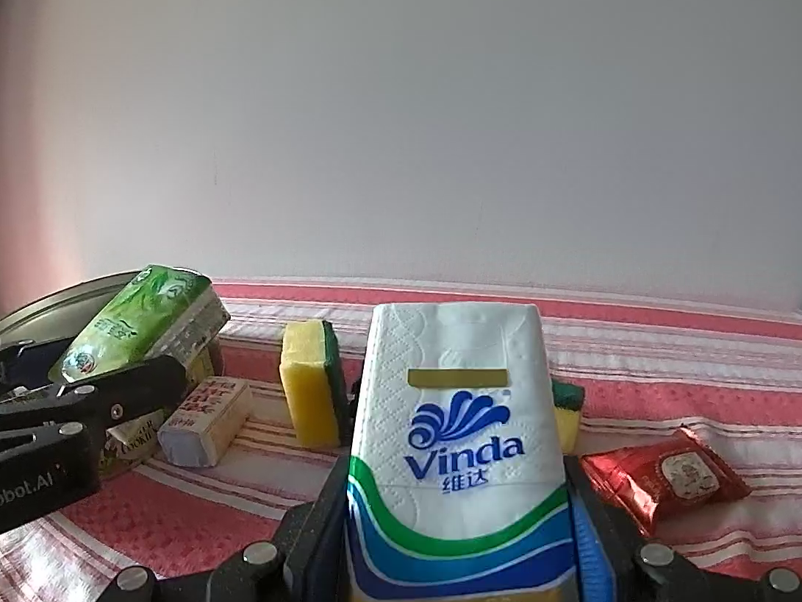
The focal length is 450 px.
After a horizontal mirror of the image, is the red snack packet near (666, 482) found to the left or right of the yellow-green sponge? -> left
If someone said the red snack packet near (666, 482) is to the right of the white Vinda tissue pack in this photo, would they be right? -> yes
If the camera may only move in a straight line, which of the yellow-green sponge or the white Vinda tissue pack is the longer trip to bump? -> the yellow-green sponge
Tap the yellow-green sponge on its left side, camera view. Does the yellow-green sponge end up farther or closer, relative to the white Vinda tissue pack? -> closer
